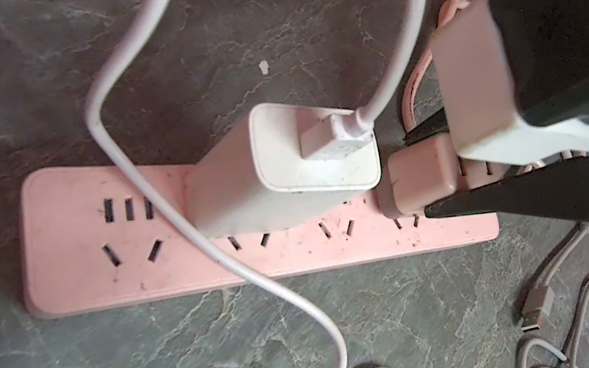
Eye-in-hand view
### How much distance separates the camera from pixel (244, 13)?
~10.6 inches.

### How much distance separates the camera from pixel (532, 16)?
~3.6 inches.

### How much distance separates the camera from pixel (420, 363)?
~10.3 inches.

